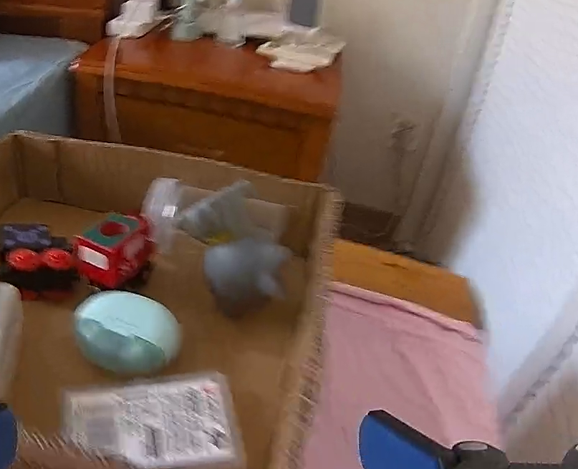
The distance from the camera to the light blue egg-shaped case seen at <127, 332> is 267 mm.
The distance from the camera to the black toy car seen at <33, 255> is 295 mm.
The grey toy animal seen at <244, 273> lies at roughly 299 mm from the camera.
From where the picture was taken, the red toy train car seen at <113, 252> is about 289 mm away.
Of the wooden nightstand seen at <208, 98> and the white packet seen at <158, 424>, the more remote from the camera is the wooden nightstand.
